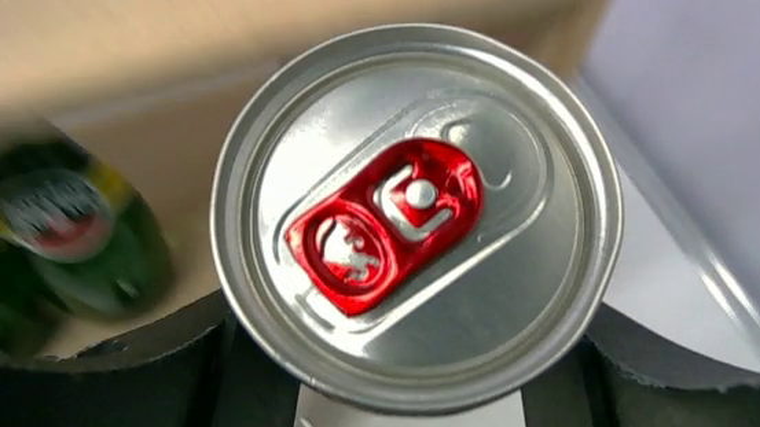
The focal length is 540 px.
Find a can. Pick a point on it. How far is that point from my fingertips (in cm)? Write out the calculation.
Where the fingertips would meet: at (416, 254), depth ≈ 14.9 cm
Can: at (417, 203), depth ≈ 8.3 cm
Forward = object depth - fingertip depth = 8.3 - 14.9 = -6.6 cm
Right of the fingertips ≈ 0.3 cm
Down from the fingertips ≈ -1.6 cm
Distance = sqrt(forward^2 + right^2 + down^2) = sqrt((-6.6)^2 + 0.3^2 + (-1.6)^2) = 6.8 cm
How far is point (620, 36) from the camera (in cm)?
82.4
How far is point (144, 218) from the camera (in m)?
0.28
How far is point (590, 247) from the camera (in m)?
0.08
